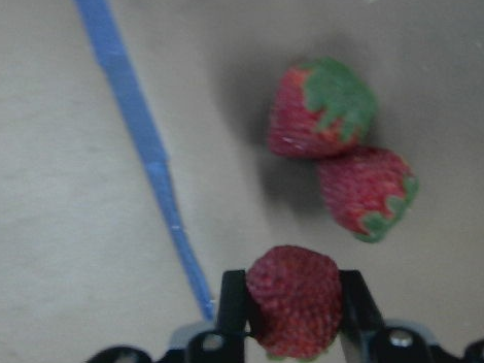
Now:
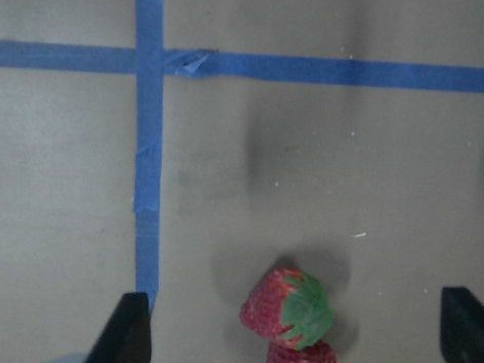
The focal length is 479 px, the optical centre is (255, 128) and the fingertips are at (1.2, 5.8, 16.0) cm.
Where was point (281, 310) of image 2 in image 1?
[304, 95]
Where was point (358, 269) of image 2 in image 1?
[386, 47]
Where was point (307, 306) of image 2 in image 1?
[333, 79]
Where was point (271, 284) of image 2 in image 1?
[286, 81]
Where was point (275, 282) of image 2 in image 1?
[290, 76]
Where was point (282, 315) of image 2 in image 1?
[307, 100]
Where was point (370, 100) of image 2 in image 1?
out of view
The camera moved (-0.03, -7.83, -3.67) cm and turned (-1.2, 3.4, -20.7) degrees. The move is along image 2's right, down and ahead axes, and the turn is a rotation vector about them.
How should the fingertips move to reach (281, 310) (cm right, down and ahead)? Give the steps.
Match in image 1: (304, 95)
Lens distortion: small
Corrected for the turn = (304, 95) rotated by (1.2, -3.4, 20.7) degrees = (286, 100)
Disparity in y = 100 - 310 = -210 px
Pixels from centre = 100 - 128 = -28 px
Depth = (focal length × move down - pixels from centre × move ahead) / disparity = (479 × (-7.83) - (-28) × (-3.67)) / (-210) = (-3750.57 - 102.76) / (-210) = -3853.33 / (-210) = 18.3 cm
Right of the camera = (x - centre x) × depth / focal length = (281 - 255) × 18.3 / 479 = 1.0 cm
Down from the camera = (y - centre y) × depth / focal length = (310 - 128) × 18.3 / 479 = 7.0 cm
From the fingertips = (right, down, depth) - fingertips = (1.0, 7.0, 18.3) - (1.2, 5.8, 16.0) = (-0.2, 1.2, 2.3) cm
Between the fingers? no
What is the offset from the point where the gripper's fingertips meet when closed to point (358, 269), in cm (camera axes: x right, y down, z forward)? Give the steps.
Match in image 1: (386, 47)
Lens distortion: small
Corrected for the turn = (386, 47) rotated by (1.2, -3.4, 20.7) degrees = (378, 84)
Disparity in y = 84 - 269 = -185 px
Pixels from centre = 84 - 128 = -44 px
Depth = (focal length × move down - pixels from centre × move ahead) / disparity = (479 × (-7.83) - (-44) × (-3.67)) / (-185) = (-3750.57 - 161.48) / (-185) = -3912.05 / (-185) = 21.1 cm
Right of the camera = (x - centre x) × depth / focal length = (358 - 255) × 21.1 / 479 = 4.5 cm
Down from the camera = (y - centre y) × depth / focal length = (269 - 128) × 21.1 / 479 = 6.2 cm
From the fingertips = (right, down, depth) - fingertips = (4.5, 6.2, 21.1) - (1.2, 5.8, 16.0) = (3.3, 0.4, 5.1) cm
Between the fingers? no
